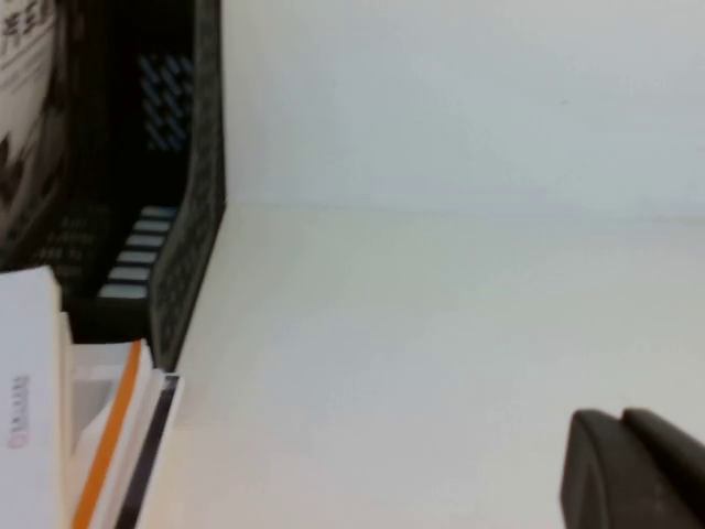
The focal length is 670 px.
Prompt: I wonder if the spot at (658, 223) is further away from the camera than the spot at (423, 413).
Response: yep

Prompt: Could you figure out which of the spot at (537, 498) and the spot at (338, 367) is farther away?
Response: The more distant is the spot at (338, 367).

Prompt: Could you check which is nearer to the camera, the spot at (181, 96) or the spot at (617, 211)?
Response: Pretty sure it's the spot at (181, 96).

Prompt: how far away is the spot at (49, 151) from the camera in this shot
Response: Around 471 millimeters.

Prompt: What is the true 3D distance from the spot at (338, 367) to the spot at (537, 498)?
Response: Roughly 159 millimeters in a straight line.

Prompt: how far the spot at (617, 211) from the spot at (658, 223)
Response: Just about 43 millimeters.

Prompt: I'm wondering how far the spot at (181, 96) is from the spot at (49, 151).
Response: Best guess: 138 millimeters.

